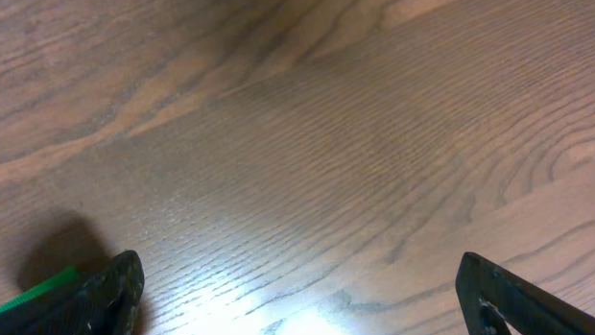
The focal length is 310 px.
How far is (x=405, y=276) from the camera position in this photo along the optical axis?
262mm

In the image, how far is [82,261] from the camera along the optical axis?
0.232 metres

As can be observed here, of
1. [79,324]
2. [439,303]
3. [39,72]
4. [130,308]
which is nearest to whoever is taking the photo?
[79,324]

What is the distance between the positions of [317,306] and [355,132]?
0.476ft

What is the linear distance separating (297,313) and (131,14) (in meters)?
0.266

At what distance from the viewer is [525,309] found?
70 millimetres

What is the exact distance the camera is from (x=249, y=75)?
243mm

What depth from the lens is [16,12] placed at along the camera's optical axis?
0.223 metres

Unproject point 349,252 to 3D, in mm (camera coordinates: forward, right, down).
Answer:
(256, 43, 70)

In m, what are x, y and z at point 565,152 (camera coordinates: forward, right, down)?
(0.277, 0.240, -0.014)

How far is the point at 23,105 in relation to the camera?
22.5cm

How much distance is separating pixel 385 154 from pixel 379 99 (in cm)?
4.5

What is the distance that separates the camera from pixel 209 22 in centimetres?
23.9

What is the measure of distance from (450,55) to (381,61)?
0.062 metres

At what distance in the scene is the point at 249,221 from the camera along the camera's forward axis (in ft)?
0.807

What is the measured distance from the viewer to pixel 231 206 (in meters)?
0.244

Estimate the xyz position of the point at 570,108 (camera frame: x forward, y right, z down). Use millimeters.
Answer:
(276, 244, -52)

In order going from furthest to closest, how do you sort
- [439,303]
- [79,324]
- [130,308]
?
[439,303] → [130,308] → [79,324]

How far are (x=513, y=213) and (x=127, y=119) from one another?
13.01 inches

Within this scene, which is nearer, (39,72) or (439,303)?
(39,72)

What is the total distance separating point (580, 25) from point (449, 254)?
0.235 metres

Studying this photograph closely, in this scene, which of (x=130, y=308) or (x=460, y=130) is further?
(x=460, y=130)

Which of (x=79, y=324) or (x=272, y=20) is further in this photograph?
(x=272, y=20)
